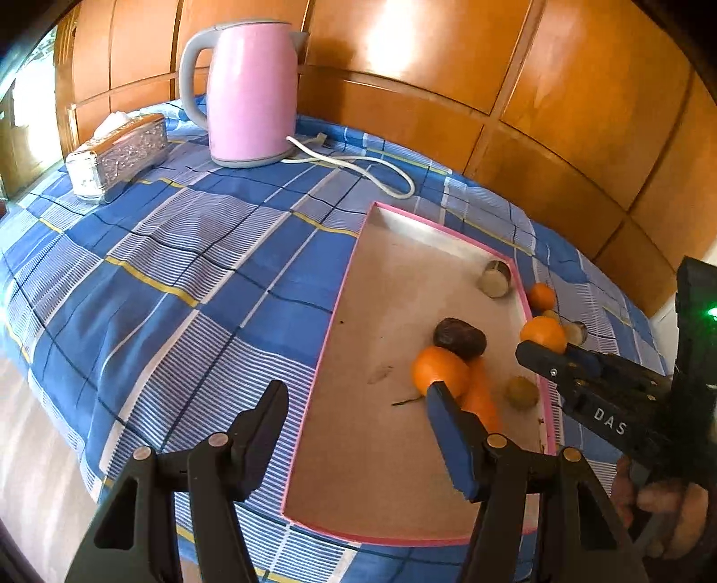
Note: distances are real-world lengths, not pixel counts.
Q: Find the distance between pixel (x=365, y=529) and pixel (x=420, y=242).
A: 284 mm
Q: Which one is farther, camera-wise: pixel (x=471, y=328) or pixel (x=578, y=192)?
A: pixel (x=578, y=192)
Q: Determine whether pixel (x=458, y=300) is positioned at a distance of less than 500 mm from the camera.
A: yes
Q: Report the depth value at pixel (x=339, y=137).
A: 454 mm
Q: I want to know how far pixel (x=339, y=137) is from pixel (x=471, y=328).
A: 444 mm
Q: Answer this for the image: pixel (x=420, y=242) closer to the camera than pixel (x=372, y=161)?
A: yes
